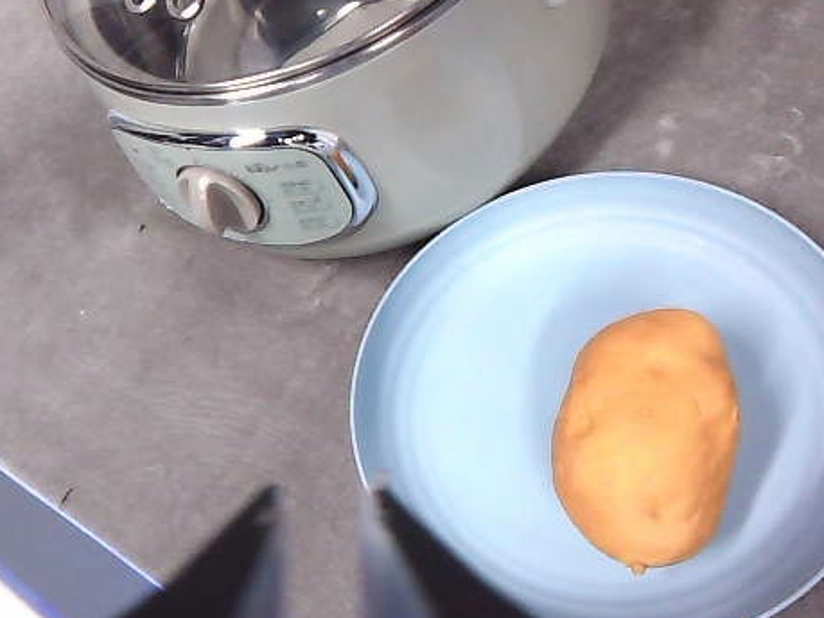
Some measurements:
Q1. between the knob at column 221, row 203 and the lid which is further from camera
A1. The lid.

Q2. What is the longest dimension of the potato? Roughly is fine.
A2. 90 mm.

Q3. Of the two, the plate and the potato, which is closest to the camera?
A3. The potato.

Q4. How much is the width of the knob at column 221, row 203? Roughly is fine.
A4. 40 mm.

